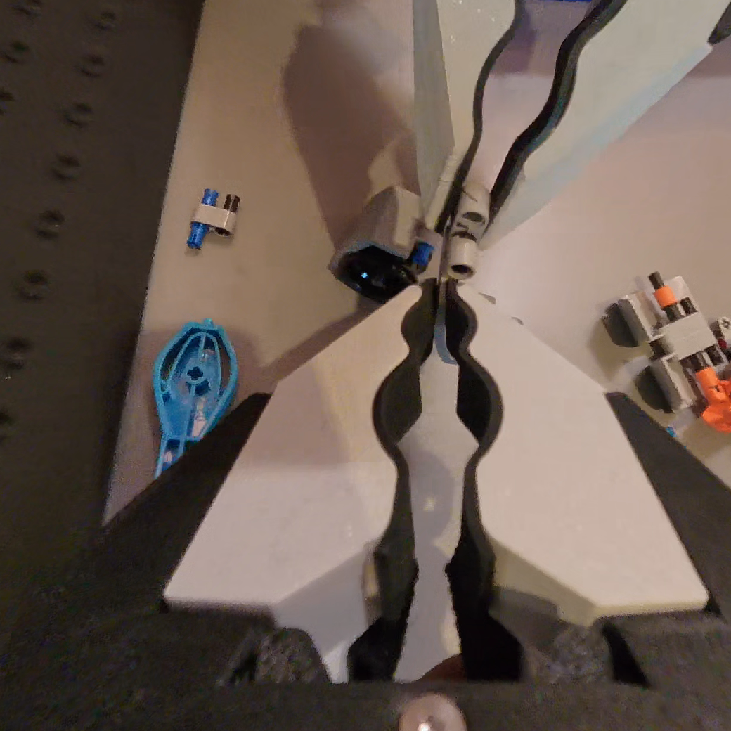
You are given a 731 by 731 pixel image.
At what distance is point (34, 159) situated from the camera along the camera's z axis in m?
0.200

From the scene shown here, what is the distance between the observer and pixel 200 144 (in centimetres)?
23.4

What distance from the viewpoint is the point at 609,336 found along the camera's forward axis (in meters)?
0.238

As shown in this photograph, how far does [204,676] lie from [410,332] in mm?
71

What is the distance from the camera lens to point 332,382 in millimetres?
99

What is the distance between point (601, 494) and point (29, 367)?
0.169 meters

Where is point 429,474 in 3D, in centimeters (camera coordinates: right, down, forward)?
(2.5, 3.9, 21.0)

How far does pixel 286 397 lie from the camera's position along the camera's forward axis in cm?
9.6

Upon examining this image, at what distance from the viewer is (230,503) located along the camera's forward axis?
79mm

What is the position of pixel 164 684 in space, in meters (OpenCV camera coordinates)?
(-0.019, 0.031, 0.061)

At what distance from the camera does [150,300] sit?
213mm

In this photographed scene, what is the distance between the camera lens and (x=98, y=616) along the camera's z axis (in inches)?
2.67

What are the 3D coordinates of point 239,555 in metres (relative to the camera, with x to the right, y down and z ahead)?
(-0.014, 0.023, 0.072)

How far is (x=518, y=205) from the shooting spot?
0.129m
